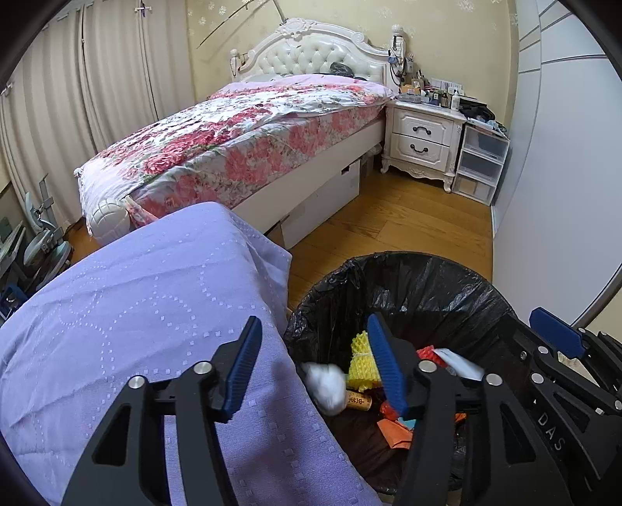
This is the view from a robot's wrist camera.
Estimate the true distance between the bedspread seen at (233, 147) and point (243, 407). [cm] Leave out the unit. 63.4
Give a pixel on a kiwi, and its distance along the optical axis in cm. kiwi not found
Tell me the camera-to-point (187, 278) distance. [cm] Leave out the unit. 17.9
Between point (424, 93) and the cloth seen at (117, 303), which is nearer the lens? cloth seen at (117, 303)
